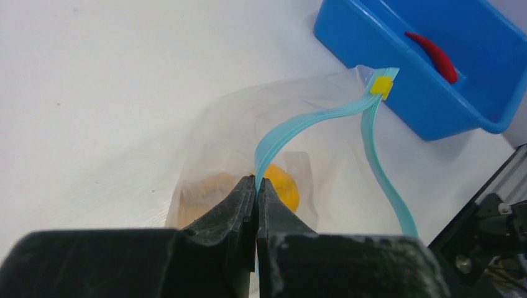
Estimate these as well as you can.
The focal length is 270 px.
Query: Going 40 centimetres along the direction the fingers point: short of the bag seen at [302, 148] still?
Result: No
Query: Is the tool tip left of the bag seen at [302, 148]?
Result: Yes
